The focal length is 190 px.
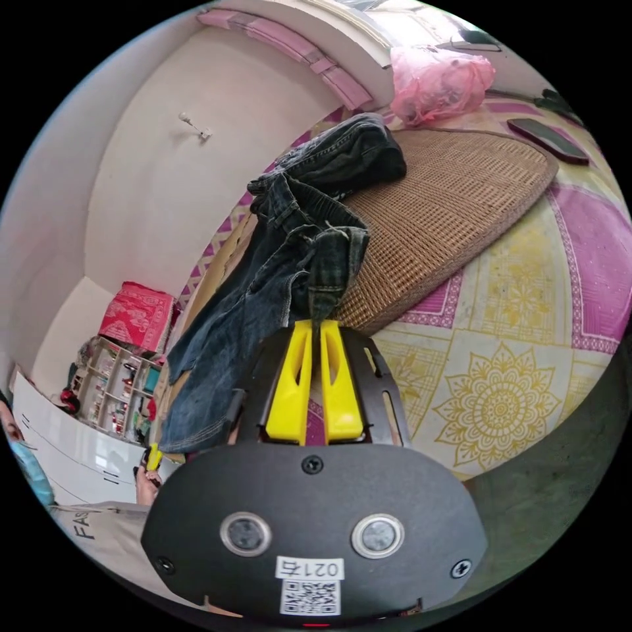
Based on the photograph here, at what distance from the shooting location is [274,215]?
43.1 centimetres

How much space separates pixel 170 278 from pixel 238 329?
3.281 meters

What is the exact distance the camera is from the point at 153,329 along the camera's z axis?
2.419 meters

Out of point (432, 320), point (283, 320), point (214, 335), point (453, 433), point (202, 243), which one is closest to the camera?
point (453, 433)

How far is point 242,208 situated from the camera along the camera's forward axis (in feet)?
6.467

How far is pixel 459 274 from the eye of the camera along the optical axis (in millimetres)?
177

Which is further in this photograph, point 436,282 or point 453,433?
point 436,282

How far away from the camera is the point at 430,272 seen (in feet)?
0.657

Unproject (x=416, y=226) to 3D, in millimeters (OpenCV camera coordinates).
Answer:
(149, -145, 242)

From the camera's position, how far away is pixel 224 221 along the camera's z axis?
2073 mm

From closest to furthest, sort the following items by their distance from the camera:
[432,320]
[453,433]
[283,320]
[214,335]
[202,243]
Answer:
[453,433] < [432,320] < [283,320] < [214,335] < [202,243]

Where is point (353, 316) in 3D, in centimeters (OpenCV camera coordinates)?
(4.9, -0.7, 25.9)

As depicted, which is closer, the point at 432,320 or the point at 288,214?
the point at 432,320

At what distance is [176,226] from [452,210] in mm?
3072

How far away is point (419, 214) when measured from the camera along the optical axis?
24.5 centimetres

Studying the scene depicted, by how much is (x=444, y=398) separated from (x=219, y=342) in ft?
1.739

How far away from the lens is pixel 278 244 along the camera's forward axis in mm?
440

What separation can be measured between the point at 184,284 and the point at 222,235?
1.263m

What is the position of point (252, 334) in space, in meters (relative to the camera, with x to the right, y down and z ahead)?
(-0.134, 0.025, 0.363)

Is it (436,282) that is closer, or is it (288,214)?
(436,282)

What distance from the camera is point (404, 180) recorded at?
303mm

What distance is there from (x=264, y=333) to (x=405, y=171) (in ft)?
1.476

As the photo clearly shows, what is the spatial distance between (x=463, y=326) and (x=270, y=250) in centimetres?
44.6
